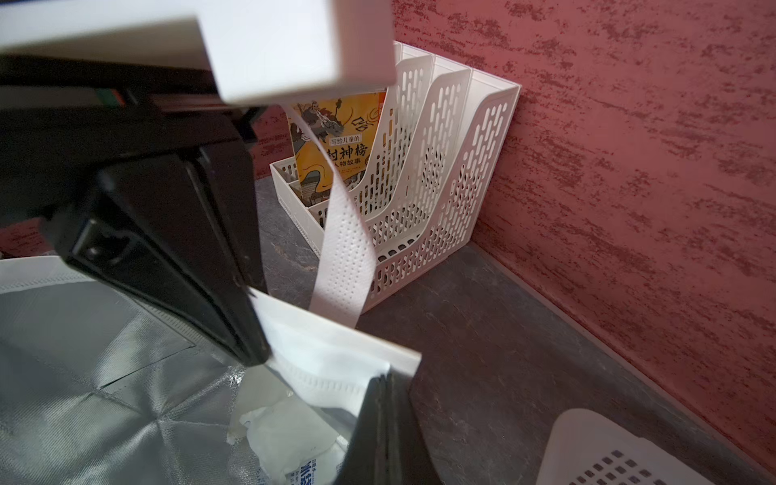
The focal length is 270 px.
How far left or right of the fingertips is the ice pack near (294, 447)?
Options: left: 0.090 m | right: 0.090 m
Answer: left: 0.090 m
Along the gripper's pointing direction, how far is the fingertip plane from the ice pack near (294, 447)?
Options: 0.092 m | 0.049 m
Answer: 0.092 m
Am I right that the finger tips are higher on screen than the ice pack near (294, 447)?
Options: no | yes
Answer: yes
